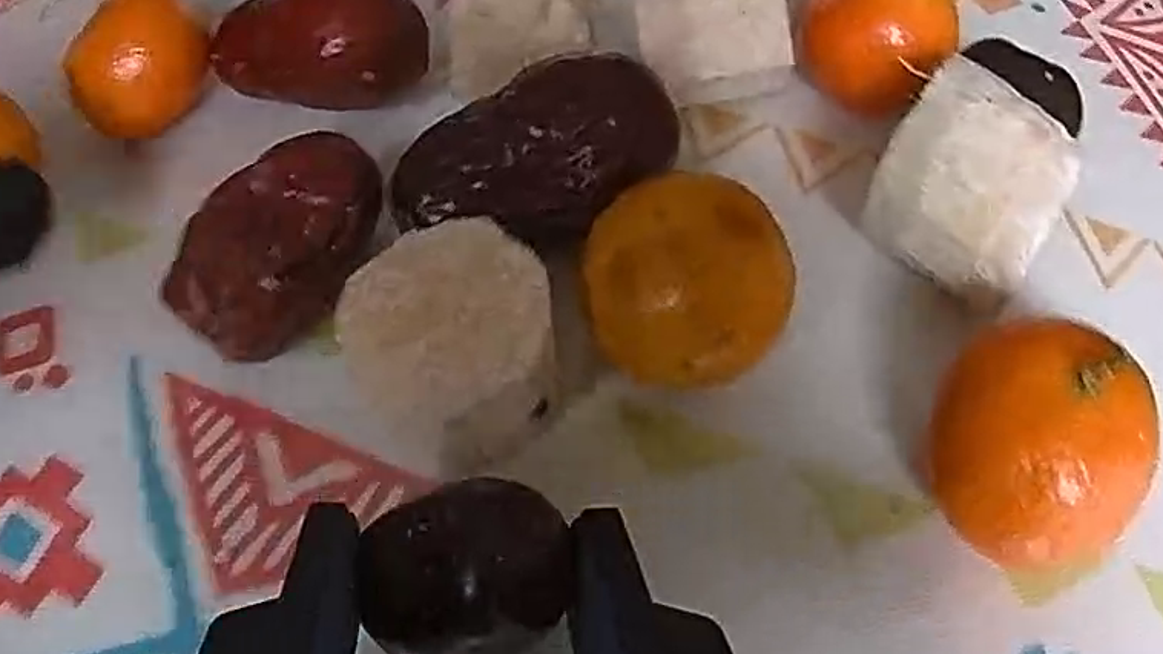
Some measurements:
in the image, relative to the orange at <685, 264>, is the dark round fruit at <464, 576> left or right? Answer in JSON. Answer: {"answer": "left"}
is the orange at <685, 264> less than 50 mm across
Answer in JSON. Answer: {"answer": true}
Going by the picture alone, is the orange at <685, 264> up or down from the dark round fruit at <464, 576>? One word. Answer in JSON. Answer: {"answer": "up"}
